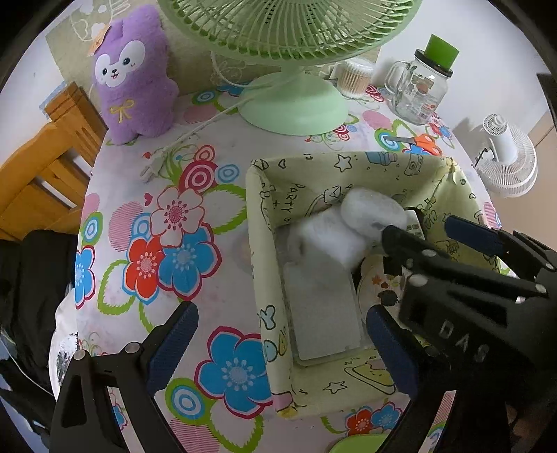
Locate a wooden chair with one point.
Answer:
(38, 174)

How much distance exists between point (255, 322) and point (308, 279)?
67 millimetres

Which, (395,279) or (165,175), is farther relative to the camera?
(165,175)

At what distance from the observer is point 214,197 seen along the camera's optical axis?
0.226 metres

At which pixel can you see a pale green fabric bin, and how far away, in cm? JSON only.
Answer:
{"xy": [258, 244], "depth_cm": 11.0}

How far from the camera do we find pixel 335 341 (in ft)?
0.483

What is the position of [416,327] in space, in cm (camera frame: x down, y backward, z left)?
(3.1, -6.4, -5.1)

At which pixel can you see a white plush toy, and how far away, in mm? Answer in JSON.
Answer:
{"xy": [369, 216], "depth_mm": 138}

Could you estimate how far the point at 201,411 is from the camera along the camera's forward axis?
5.99 inches

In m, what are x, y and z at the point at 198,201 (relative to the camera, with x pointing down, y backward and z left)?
(-0.047, -0.224, 0.092)

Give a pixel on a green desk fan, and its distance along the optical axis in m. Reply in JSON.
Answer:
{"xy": [292, 101], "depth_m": 0.257}

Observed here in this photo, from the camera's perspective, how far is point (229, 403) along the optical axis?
0.518 feet

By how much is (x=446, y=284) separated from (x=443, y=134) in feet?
1.428

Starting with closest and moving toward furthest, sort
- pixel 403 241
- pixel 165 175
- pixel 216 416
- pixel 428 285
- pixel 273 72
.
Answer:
pixel 428 285
pixel 403 241
pixel 216 416
pixel 165 175
pixel 273 72

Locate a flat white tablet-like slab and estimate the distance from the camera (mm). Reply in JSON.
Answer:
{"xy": [320, 307], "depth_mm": 156}

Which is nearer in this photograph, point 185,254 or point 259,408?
point 259,408

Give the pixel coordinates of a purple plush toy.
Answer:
(134, 77)

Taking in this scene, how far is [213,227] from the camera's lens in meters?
0.214

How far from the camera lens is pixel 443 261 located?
0.239 ft

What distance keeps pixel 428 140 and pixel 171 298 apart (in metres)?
0.456

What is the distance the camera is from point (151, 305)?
0.605 ft

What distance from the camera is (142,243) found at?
0.674 feet

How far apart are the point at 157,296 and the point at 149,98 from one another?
10.15 inches
